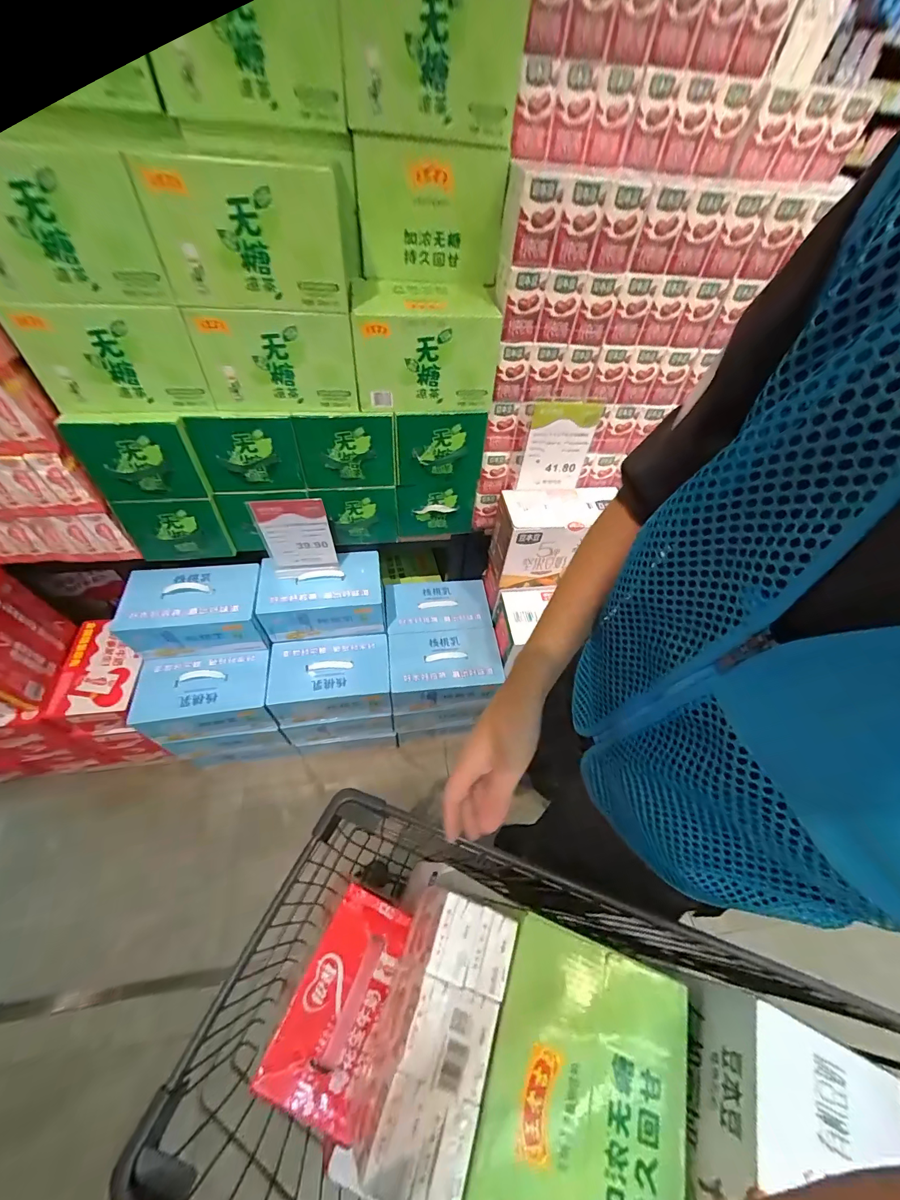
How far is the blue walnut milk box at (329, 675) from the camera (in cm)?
106.5
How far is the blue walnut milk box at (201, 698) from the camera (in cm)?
100.4
